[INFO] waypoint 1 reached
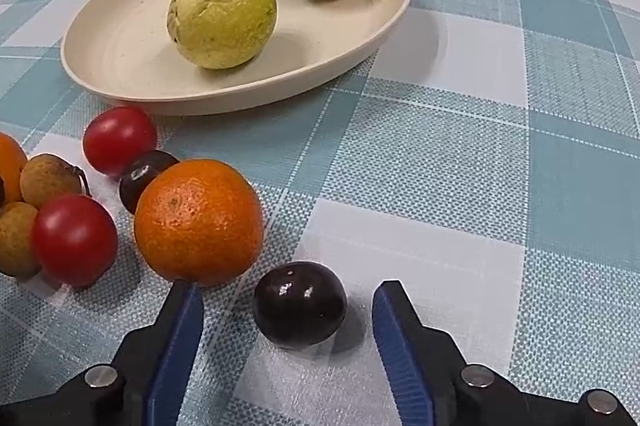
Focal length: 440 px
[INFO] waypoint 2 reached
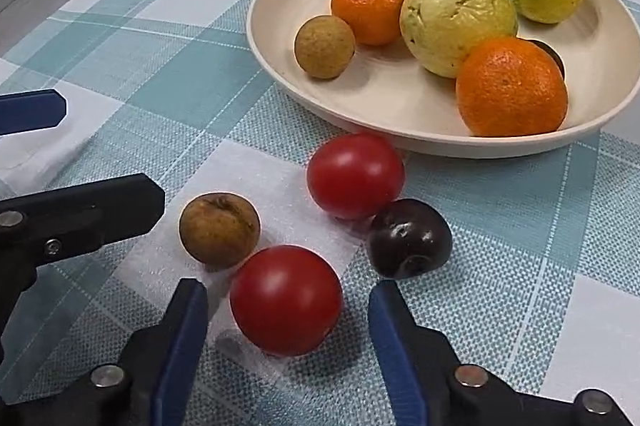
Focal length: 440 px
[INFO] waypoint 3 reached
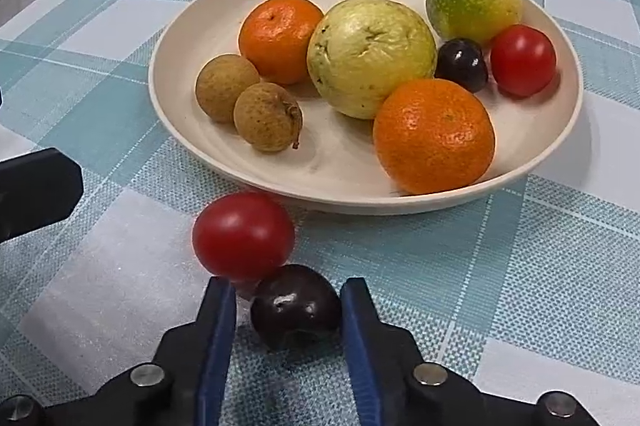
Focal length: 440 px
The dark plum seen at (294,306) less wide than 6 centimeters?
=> yes
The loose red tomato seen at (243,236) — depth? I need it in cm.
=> 12.7
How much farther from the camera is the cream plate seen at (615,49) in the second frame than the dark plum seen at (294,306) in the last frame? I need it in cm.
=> 4.6
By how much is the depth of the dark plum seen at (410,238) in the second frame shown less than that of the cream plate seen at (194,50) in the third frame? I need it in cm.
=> 9.5
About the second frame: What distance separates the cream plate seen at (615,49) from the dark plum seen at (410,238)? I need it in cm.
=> 15.4
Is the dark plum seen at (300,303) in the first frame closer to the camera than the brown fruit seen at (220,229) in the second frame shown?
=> yes
